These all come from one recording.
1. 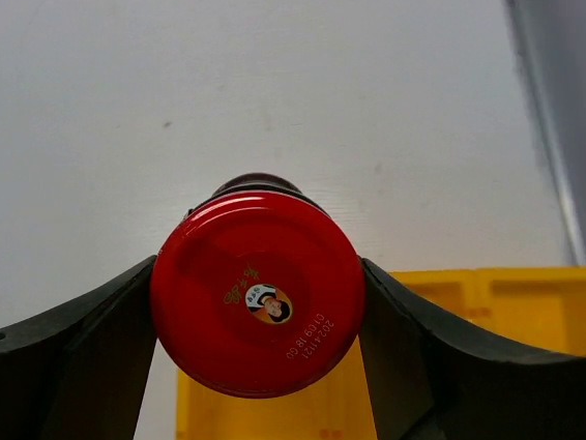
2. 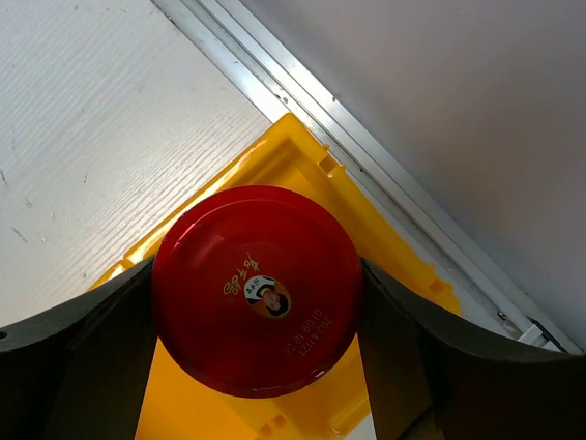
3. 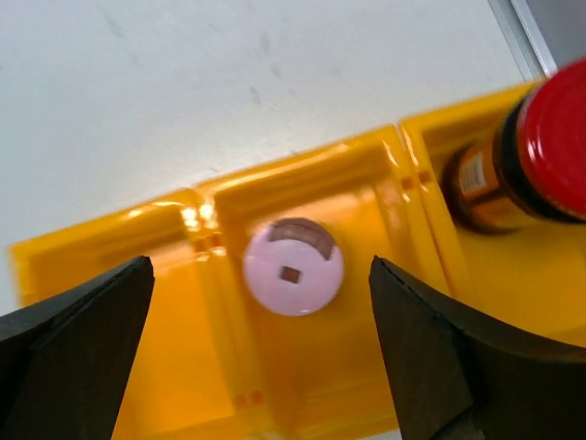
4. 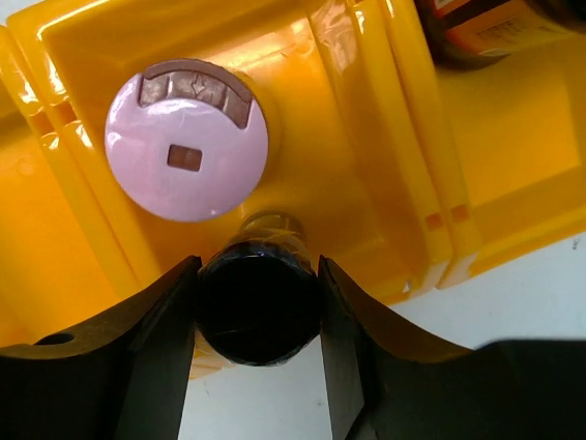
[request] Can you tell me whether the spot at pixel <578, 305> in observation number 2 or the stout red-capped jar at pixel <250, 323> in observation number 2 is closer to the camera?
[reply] The closer one is the stout red-capped jar at pixel <250, 323> in observation number 2.
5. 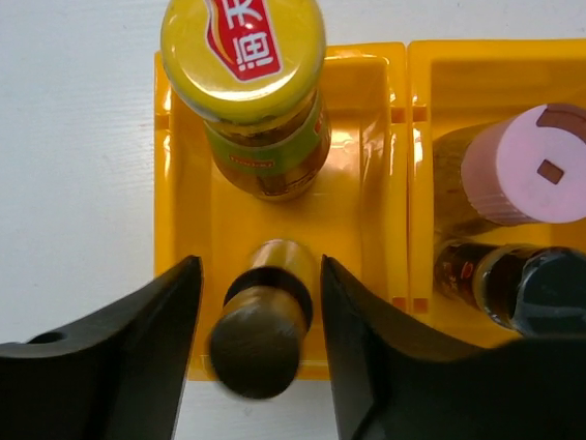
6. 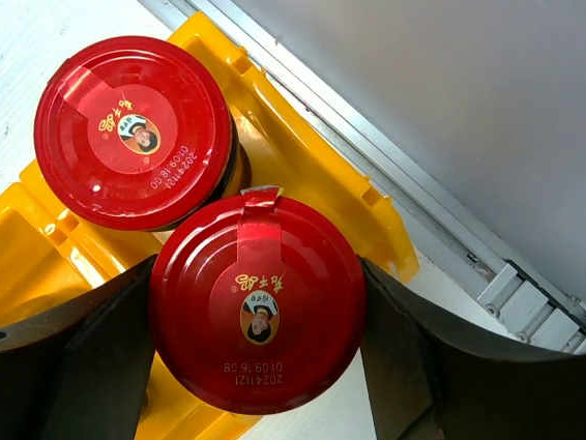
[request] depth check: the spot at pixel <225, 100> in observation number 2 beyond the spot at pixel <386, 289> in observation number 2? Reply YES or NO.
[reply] YES.
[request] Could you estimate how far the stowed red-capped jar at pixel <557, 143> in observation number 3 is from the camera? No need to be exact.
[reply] About 0.16 m.
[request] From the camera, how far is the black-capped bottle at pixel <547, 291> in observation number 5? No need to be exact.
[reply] 0.16 m or so.
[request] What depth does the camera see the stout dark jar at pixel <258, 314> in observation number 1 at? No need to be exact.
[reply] About 0.12 m from the camera.
